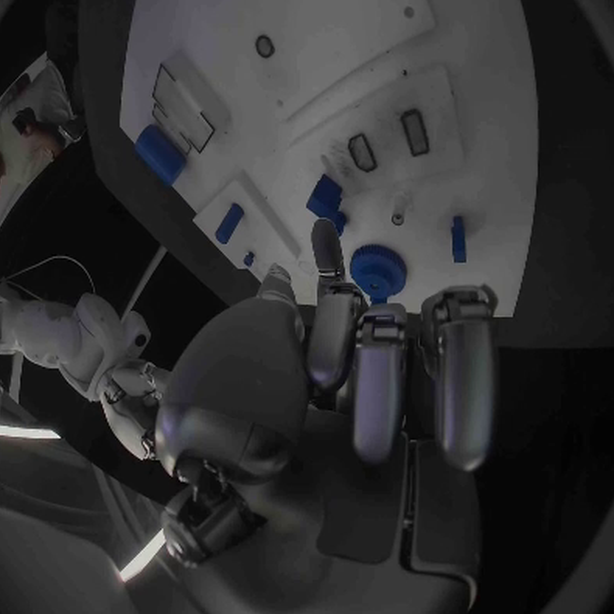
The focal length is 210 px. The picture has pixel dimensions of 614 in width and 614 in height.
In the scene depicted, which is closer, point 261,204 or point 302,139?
point 302,139

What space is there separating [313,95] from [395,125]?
5.3 cm

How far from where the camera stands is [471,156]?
0.10m

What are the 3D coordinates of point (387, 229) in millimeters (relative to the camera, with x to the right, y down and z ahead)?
(72, -54, 174)

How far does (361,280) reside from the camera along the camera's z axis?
0.21m

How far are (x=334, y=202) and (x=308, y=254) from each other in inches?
4.25

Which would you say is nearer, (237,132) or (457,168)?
(457,168)

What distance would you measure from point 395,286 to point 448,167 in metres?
0.12

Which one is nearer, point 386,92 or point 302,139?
point 386,92

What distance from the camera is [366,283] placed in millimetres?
211

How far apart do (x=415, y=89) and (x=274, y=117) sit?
0.10 m

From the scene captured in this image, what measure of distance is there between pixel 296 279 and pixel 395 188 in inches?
7.37

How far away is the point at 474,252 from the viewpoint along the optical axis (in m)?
0.14

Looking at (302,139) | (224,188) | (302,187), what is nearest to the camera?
(302,139)

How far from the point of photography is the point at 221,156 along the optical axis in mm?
184

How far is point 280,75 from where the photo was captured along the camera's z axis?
0.10m

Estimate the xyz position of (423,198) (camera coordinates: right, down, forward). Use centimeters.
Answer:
(8.8, -6.3, 13.6)

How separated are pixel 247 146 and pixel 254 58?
0.07 meters

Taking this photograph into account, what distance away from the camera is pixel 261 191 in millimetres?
203

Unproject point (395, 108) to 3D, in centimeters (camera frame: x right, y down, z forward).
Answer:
(5.2, -8.9, 9.2)

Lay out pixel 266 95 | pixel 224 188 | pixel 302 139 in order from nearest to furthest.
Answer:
pixel 266 95, pixel 302 139, pixel 224 188

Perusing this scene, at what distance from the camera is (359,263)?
0.20m

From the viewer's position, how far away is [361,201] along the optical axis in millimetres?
164
